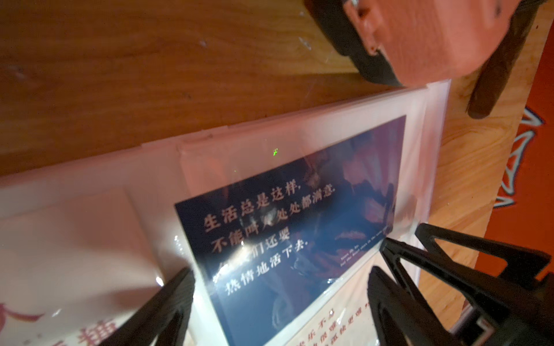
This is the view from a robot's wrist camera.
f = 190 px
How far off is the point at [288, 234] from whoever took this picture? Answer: 11.6 cm
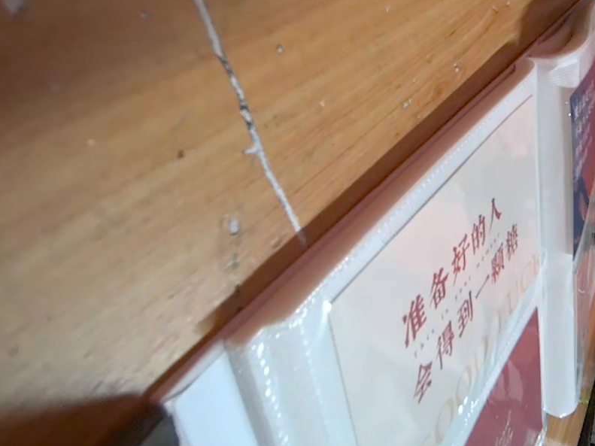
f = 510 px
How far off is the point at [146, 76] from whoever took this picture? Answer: 9.5 cm
